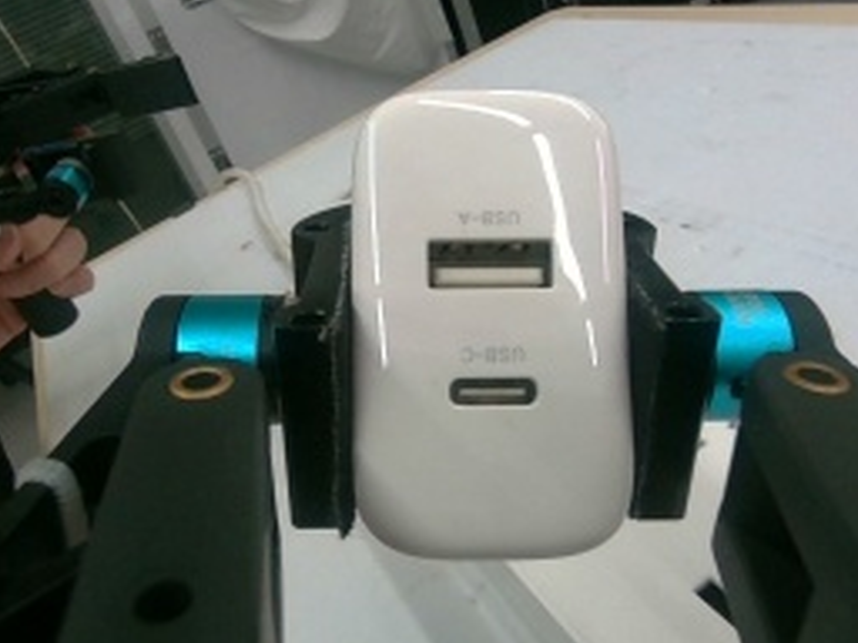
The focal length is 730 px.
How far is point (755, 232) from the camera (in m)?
0.30
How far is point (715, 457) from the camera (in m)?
0.18
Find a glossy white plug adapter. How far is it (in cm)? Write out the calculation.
Location: (484, 246)
Edge pixels: (486, 91), (496, 556)
Apparent size = √((496 − 486)² + (556 − 91)²) = 465 px
True size ≈ 5.9 cm
Distance from the camera = focal length × true size ÷ apparent size = 730 × 5.9 ÷ 465 = 9.3 cm
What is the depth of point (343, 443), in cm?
8.9
